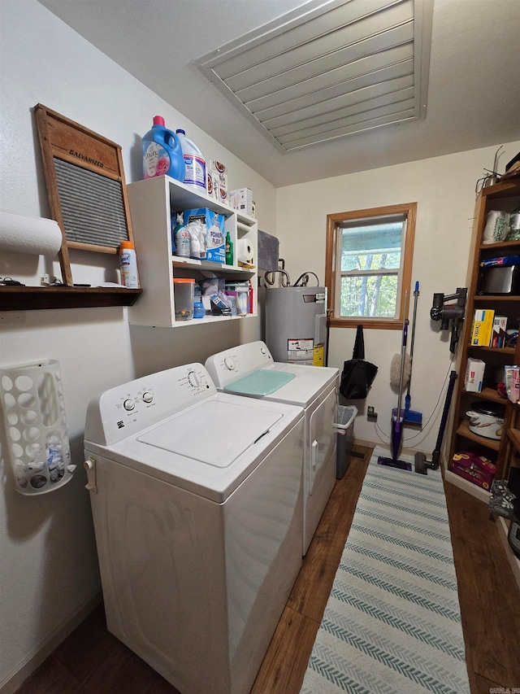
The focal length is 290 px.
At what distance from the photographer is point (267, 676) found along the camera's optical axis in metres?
1.10

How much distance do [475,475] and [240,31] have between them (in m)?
2.89

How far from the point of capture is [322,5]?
1.02 meters

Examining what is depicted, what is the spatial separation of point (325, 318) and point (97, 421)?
1.92 meters

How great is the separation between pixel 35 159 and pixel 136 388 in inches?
35.7

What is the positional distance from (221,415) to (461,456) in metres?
1.98

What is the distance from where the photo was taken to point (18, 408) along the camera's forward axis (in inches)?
38.3

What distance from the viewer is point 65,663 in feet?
3.75

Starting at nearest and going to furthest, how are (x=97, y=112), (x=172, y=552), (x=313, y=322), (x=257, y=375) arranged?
(x=172, y=552)
(x=97, y=112)
(x=257, y=375)
(x=313, y=322)

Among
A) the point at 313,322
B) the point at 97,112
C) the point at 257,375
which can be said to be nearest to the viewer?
the point at 97,112

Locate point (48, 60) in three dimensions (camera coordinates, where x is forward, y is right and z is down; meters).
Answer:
(1.04, -0.77, -1.05)

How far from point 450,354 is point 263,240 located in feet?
5.95

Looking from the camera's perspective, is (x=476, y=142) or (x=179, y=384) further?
(x=476, y=142)

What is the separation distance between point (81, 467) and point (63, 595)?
535mm

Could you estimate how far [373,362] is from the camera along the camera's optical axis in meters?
2.62

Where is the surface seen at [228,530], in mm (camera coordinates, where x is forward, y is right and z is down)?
(816, -90, 525)

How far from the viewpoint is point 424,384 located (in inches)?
96.7

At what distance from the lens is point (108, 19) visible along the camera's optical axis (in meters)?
1.06

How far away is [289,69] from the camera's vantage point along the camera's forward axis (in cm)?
130

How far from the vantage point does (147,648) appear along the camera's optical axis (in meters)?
1.11

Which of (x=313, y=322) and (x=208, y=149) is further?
(x=313, y=322)

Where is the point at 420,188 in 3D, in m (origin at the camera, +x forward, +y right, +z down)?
(2.25, 1.27, -1.25)
